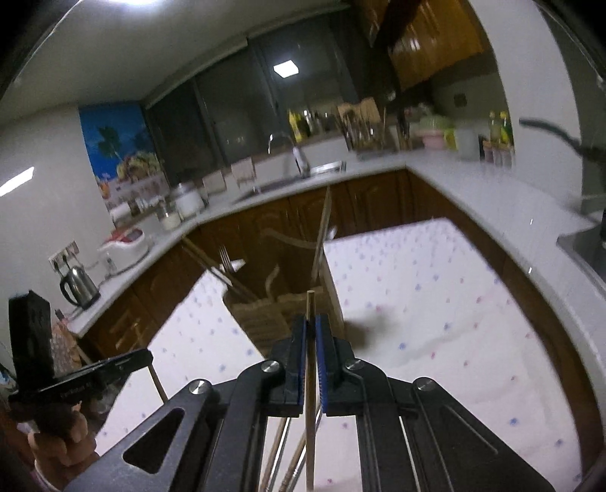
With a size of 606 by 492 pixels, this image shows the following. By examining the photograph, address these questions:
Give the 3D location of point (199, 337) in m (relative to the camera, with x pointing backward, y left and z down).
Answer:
(-0.457, 0.240, 0.172)

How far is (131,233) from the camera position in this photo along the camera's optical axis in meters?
1.068

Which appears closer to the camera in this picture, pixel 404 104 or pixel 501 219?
pixel 501 219

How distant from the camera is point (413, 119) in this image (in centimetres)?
136.6

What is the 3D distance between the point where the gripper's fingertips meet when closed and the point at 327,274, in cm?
18.4

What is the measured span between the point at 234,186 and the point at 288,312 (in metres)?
1.859

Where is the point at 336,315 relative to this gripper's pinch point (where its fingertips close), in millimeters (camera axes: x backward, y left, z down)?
(-179, -38, 38)

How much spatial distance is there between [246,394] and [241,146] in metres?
2.196

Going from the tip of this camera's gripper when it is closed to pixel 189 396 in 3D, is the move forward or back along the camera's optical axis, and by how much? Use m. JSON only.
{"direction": "back", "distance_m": 0.075}

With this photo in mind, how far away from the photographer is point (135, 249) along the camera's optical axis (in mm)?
1062

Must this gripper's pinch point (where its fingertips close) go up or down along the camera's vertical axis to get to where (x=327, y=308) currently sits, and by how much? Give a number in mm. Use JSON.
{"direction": "down", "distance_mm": 26}

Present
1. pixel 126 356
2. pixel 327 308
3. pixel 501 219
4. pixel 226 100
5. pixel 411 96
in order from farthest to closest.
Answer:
pixel 226 100 → pixel 411 96 → pixel 501 219 → pixel 327 308 → pixel 126 356

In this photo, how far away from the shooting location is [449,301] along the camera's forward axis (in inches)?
12.98

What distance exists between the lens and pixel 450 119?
1.159 meters

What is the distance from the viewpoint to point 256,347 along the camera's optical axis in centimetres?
35.0

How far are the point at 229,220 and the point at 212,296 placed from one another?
97.9 cm

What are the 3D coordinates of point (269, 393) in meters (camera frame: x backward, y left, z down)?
(-0.066, 0.012, 0.043)

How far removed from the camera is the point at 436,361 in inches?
10.00

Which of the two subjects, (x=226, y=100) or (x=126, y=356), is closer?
(x=126, y=356)

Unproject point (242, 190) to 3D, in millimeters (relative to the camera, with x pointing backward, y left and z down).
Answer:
(-1901, 564, -603)

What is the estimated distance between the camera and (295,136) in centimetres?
160.4

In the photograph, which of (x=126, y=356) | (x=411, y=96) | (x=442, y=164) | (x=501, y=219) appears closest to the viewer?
(x=126, y=356)

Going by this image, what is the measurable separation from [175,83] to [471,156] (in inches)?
99.29

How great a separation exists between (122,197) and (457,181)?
2284 millimetres

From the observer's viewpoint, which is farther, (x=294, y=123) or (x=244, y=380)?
(x=294, y=123)

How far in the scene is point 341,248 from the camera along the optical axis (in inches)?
24.06

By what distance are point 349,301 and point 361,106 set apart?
1471 millimetres
